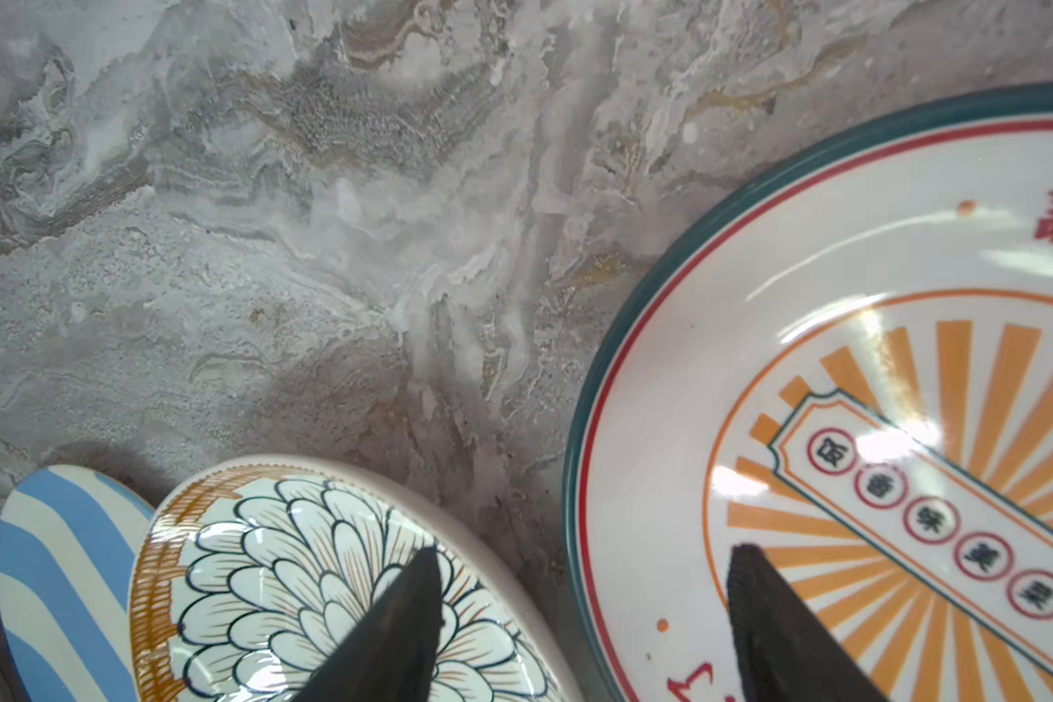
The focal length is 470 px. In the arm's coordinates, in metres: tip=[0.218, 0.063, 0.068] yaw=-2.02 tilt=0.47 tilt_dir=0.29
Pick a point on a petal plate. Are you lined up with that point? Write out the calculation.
Petal plate: pixel (318, 585)
Going straight down, the gripper lands at: (627, 473)
Gap right in the picture ≈ -0.133 m
Gap up in the picture ≈ -0.070 m
Picture right, in the arm's axes = (cos(yaw), sin(yaw)) = (cos(-2.02), sin(-2.02)) = (-0.434, -0.901)
Picture up, in the arm's axes = (-sin(yaw), cos(yaw)) = (0.901, -0.434)
Move = gap right × picture right + gap up × picture up = -0.133 × (-0.434, -0.901) + (-0.070) × (0.901, -0.434) = (-0.005, 0.150) m
Target = tip + move = (0.218, 0.063) + (-0.005, 0.150) = (0.213, 0.213) m
Distance to move = √((-0.005)² + 0.150²) = 0.150 m
Lined up (within 0.02 m)? 0.150 ≥ 0.02, so no
